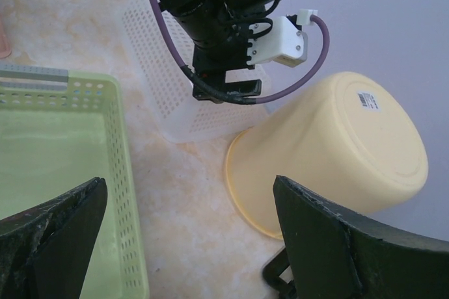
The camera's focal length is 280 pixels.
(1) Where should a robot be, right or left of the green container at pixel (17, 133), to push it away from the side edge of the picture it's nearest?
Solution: Left.
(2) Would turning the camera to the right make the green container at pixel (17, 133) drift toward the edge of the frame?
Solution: Yes.
